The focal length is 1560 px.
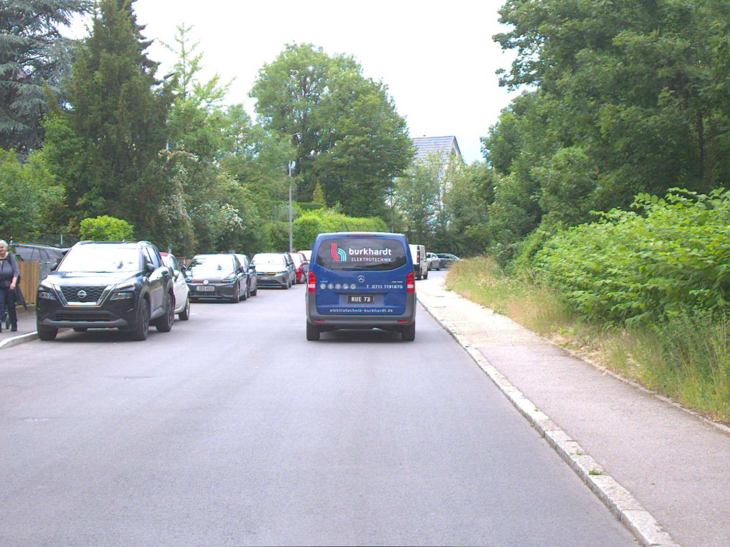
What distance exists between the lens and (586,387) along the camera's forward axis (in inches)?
679

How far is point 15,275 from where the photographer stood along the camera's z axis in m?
27.1

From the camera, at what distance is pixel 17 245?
27.0 m

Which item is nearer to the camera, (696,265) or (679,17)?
(696,265)

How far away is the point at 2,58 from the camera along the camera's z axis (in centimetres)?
5996

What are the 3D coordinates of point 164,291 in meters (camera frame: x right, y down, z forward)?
(-3.49, 0.31, 27.14)

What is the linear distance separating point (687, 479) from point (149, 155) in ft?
135

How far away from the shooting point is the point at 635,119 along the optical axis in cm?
3513

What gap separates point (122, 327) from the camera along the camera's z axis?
26250mm

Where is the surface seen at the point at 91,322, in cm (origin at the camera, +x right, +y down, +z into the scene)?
(-456, 80, 2603)

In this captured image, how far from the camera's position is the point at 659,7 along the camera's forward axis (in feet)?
117

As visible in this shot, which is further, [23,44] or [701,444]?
[23,44]

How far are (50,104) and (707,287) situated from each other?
4691 cm

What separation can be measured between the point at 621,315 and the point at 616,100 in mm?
16759

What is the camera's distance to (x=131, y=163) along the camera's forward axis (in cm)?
4974

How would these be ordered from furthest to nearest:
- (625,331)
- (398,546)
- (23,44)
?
1. (23,44)
2. (625,331)
3. (398,546)

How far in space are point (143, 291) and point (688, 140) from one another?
15.3 meters

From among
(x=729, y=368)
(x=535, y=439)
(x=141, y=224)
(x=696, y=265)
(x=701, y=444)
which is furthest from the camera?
(x=141, y=224)

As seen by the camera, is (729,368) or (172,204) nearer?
(729,368)

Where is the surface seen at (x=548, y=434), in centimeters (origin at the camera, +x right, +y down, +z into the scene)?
(157, 137, 1339)

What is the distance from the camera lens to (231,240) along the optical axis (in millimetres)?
75878

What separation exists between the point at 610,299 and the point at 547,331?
690cm

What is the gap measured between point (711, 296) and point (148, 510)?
25.1 feet
